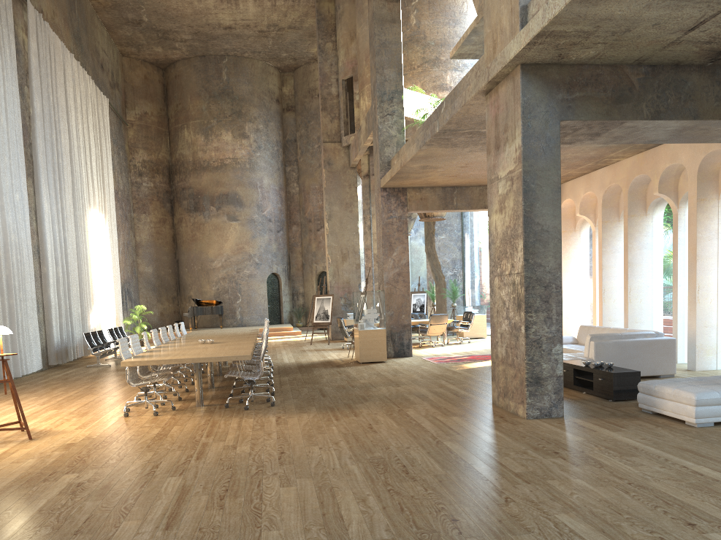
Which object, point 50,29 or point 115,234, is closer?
point 50,29

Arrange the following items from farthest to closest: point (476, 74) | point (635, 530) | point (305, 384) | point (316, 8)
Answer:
point (316, 8) → point (305, 384) → point (476, 74) → point (635, 530)

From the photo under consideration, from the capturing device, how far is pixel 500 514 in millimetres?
4005

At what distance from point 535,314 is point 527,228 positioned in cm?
95

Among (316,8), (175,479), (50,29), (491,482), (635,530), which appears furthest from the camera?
(316,8)

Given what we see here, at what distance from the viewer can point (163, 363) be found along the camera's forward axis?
7.97m

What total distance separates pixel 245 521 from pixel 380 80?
40.5 ft

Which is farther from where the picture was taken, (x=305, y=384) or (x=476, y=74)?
(x=305, y=384)

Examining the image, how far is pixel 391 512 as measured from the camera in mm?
4127

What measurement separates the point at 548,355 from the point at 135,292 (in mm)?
22313

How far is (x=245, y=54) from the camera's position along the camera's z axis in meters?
27.8

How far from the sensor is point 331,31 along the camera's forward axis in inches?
865

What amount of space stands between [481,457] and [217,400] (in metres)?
4.95

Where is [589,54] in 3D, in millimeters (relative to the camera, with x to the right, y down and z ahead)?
(2367, -2210, 7003)

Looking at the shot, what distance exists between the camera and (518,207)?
286 inches

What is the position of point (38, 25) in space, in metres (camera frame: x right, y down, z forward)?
(-7.83, -5.89, 16.49)

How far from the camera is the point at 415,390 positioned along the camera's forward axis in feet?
31.2

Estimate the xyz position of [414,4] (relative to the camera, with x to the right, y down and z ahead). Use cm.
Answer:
(143, -695, 1806)

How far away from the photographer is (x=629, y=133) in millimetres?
7990

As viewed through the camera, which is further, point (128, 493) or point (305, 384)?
point (305, 384)

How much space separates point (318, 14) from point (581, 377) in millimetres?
16916

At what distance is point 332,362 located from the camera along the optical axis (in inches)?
559

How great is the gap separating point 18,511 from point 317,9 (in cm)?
2019
